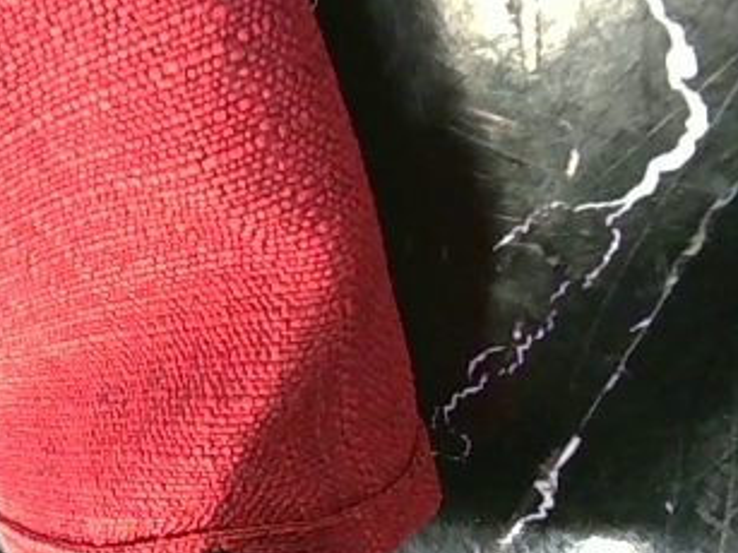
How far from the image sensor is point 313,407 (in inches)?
3.78

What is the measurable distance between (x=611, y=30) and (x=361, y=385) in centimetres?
4.1

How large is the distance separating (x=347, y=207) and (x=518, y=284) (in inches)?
0.76

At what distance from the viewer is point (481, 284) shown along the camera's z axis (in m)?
0.10

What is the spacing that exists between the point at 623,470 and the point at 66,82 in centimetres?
7.0

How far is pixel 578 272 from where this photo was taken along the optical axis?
9.3 centimetres

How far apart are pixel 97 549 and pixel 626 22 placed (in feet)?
0.27

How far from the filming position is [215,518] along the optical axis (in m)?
0.10

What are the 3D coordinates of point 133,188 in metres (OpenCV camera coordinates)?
(-0.023, -0.009, 0.093)

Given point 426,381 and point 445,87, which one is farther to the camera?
point 426,381

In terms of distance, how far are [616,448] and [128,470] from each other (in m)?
0.06

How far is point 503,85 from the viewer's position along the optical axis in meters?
0.09

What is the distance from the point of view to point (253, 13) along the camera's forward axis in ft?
0.28

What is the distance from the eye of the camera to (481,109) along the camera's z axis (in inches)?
3.52

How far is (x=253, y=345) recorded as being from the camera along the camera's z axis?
94mm

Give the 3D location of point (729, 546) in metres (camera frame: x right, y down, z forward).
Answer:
(0.038, 0.029, 0.100)

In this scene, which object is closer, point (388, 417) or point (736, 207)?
point (736, 207)

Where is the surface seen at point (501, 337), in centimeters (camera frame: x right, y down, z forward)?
(1.4, 0.7, 10.3)

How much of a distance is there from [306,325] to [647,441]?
1.47 inches

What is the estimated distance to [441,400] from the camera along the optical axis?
0.11m

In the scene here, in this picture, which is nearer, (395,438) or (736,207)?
(736,207)
